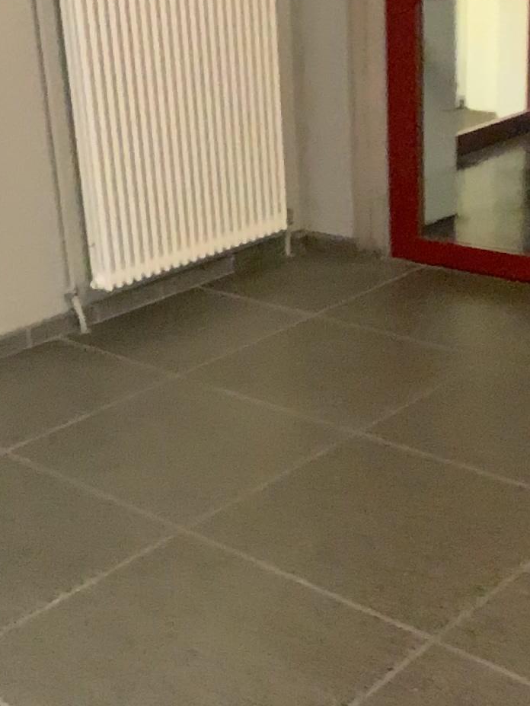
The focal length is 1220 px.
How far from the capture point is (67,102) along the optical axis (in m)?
3.96

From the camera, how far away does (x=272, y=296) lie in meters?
4.51

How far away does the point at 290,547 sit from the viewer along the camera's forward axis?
2837 millimetres

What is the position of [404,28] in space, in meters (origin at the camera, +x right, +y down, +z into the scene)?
(0.53, -1.24, 4.64)

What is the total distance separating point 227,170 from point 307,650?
252 centimetres

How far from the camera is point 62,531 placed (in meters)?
2.97

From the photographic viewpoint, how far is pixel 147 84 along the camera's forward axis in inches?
166

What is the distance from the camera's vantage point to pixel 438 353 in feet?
12.8

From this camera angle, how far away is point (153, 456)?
3.33 metres

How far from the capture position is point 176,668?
2.43 m

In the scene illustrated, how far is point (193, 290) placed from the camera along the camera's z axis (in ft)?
15.0

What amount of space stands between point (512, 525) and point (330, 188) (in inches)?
91.5

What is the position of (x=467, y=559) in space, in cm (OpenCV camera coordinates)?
(45, 46, 274)

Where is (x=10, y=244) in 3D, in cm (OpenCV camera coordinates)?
(-86, -36, 408)
